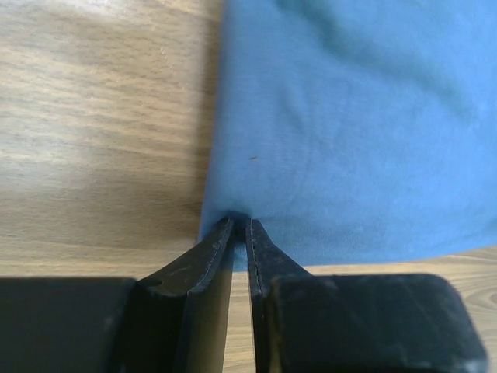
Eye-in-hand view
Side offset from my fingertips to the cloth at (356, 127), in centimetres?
Right by 5.9 centimetres
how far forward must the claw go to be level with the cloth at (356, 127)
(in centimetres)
3.8 centimetres
